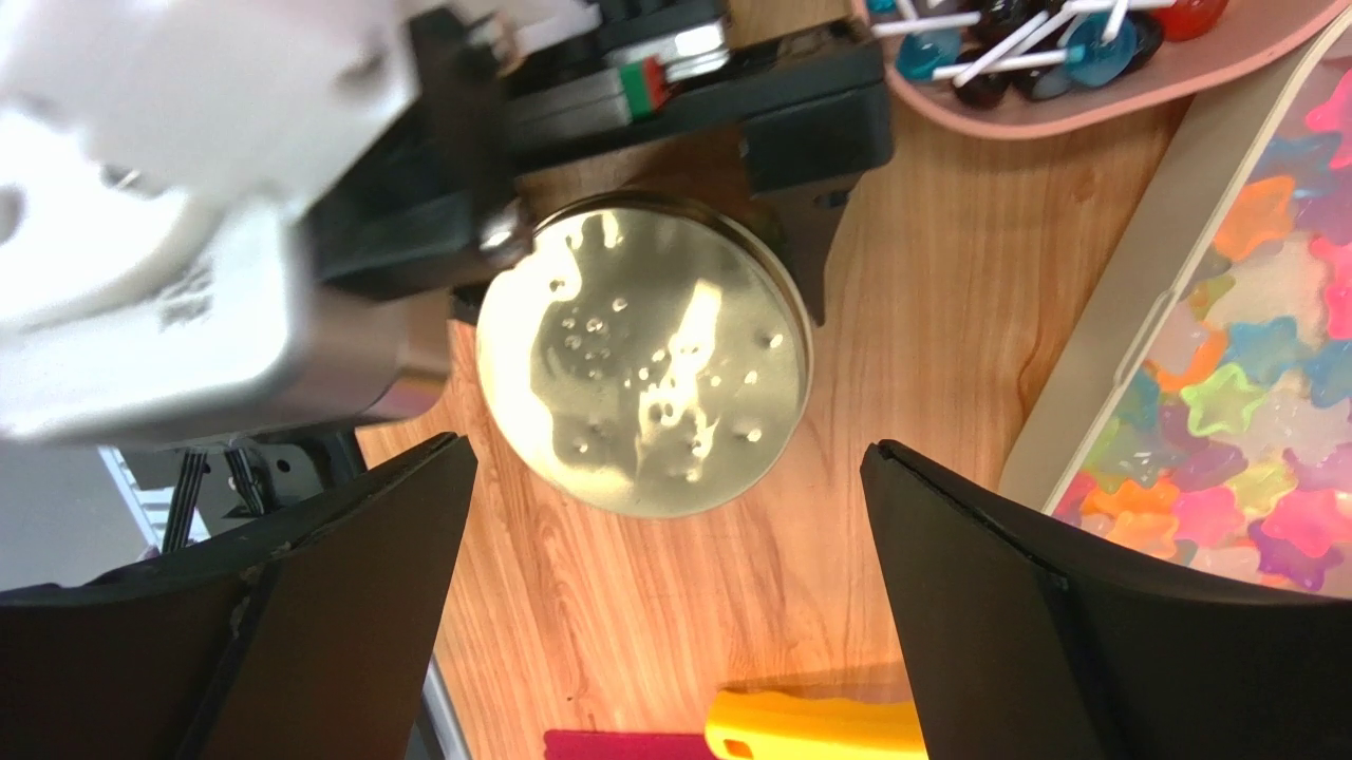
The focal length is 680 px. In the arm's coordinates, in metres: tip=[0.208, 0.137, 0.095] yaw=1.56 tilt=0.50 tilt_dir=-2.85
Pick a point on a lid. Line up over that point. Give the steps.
Lid: at (642, 358)
Spot straight below the gripper: (677, 420)
Gap right in the image ≈ -0.008 m
Gap up in the image ≈ 0.016 m
Image right, in the arm's axes = (cos(yaw), sin(yaw)) = (cos(1.56), sin(1.56)) = (0.011, 1.000)
Image up, in the arm's axes = (-sin(yaw), cos(yaw)) = (-1.000, 0.011)
Move = gap right * image right + gap up * image up = -0.008 * (0.011, 1.000) + 0.016 * (-1.000, 0.011) = (-0.016, -0.008) m
Goal = tip + move = (0.208, 0.137) + (-0.016, -0.008) = (0.192, 0.129) m
Distance to move = sqrt((-0.016)^2 + (-0.008)^2) = 0.018 m
Lined up to begin with (within 0.02 m)? 0.018 < 0.02, so yes
